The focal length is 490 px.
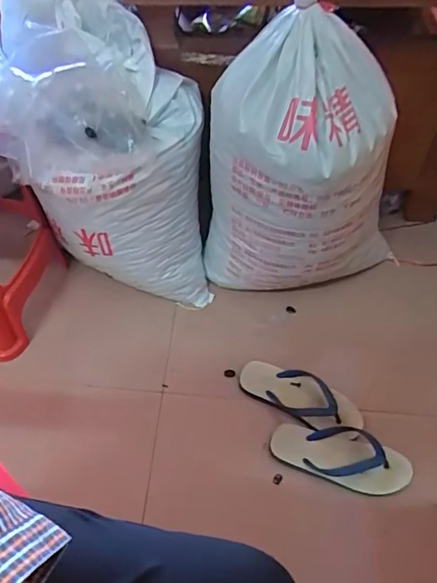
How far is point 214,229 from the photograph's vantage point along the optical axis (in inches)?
40.53

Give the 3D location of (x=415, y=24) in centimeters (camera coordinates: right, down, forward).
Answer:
(34.9, -47.2, 98.8)

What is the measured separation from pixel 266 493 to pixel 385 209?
0.753 meters

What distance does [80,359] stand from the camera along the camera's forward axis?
44.21 inches

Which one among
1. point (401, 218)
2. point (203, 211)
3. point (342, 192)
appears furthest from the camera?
point (401, 218)

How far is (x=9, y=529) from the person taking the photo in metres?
0.285

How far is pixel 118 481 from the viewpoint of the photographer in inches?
33.09

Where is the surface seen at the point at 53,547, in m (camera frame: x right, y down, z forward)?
(-0.110, 0.171, 0.301)

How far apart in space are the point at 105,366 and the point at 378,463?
60.3 centimetres

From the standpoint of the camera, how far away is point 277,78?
81.7 centimetres

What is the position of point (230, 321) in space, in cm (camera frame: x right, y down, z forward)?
(2.2, 7.0, 105.0)

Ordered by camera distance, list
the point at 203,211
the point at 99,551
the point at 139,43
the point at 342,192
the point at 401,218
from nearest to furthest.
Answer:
1. the point at 99,551
2. the point at 342,192
3. the point at 139,43
4. the point at 203,211
5. the point at 401,218

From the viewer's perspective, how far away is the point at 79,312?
1120mm

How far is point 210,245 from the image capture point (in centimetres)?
107.1

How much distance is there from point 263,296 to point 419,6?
570 millimetres

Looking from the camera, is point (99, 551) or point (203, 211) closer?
point (99, 551)

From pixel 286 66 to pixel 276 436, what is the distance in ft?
1.947

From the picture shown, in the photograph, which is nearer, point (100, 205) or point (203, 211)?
point (100, 205)

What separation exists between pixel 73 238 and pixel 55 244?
15.7 cm

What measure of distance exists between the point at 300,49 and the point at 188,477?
2.337ft

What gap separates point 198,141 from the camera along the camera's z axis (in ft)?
3.117

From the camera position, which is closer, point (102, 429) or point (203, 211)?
point (102, 429)

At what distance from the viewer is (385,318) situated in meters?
1.058
